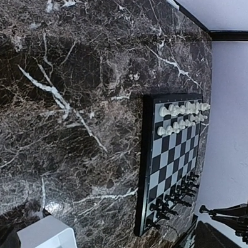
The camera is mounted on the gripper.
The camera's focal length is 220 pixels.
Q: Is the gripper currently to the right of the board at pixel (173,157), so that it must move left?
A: no
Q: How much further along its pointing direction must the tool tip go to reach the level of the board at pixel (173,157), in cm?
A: 31.4 centimetres
